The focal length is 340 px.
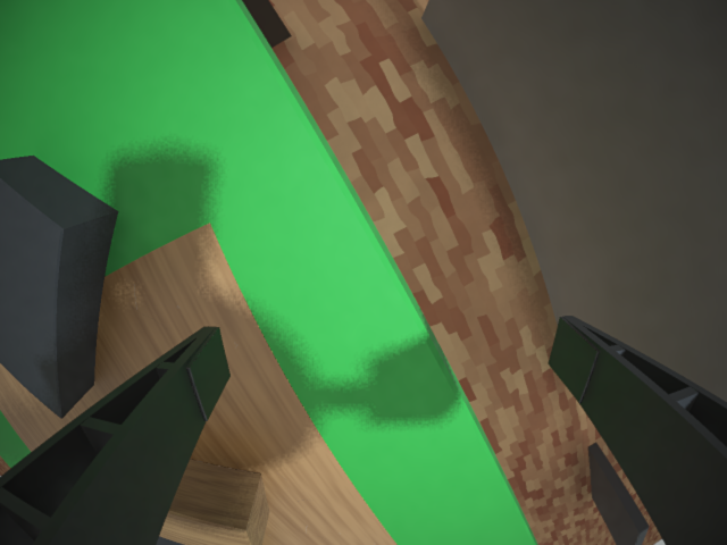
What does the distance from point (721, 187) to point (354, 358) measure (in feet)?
1.15

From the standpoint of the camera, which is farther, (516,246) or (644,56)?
(516,246)

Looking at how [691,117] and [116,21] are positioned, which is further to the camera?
[691,117]

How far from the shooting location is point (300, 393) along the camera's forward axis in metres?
0.13

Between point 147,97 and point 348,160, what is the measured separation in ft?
2.28

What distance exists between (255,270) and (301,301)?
2.0cm

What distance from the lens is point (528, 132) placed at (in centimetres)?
52.7

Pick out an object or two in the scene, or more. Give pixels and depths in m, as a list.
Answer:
- block (217,506): 0.124 m
- box (50,279): 0.082 m

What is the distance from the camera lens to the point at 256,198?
0.11 metres

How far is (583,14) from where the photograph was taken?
231mm

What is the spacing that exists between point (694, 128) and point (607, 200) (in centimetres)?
22.2

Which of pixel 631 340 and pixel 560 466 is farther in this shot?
pixel 560 466

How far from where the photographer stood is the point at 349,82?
697 millimetres

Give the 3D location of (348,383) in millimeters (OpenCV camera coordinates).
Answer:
(-6, 44, 129)

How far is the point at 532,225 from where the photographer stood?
0.76 meters

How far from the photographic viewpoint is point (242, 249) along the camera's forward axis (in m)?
0.11

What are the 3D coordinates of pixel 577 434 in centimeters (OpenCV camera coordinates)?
(86.0, 65.0, 106.9)

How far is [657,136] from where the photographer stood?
0.24 metres
